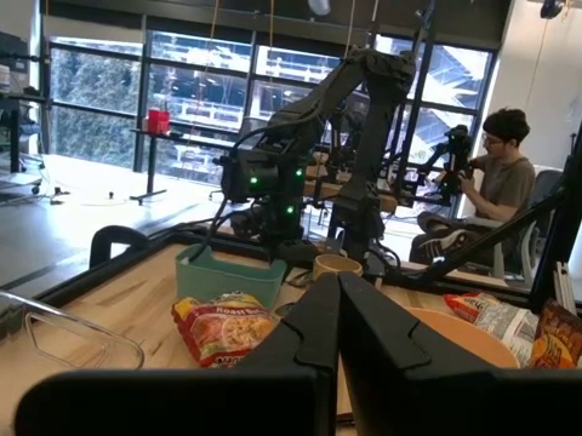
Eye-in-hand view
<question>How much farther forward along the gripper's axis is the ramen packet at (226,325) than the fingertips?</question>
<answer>approx. 26.2 centimetres</answer>
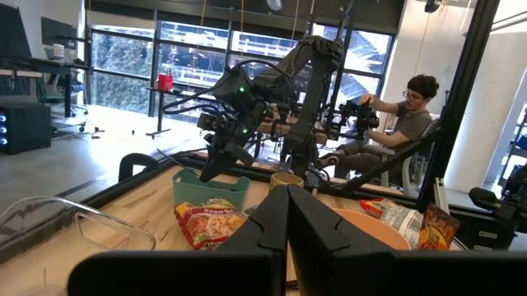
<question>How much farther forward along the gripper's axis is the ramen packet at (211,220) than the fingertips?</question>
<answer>approx. 26.2 centimetres</answer>
